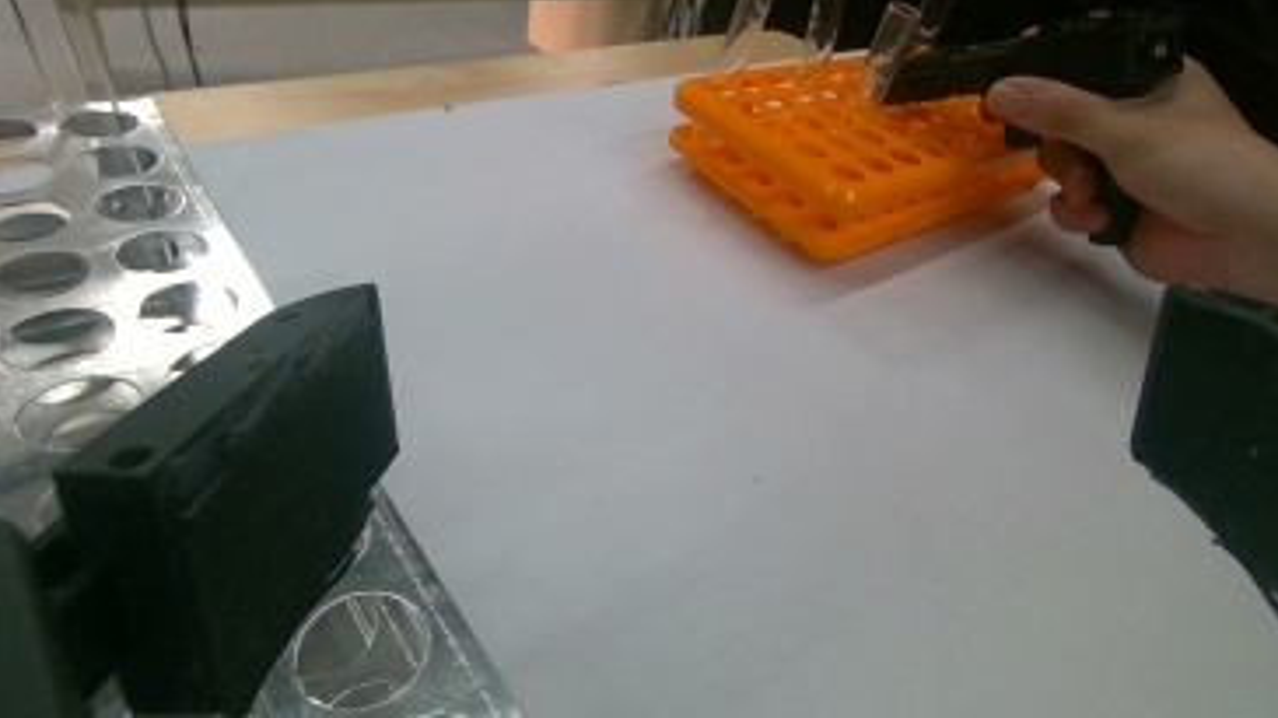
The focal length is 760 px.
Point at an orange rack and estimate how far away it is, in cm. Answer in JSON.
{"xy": [849, 169], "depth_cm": 35.5}
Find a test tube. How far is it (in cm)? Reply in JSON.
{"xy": [751, 8], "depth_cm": 36.9}
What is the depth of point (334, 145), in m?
0.372
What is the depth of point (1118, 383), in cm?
34.1
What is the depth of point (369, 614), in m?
0.123
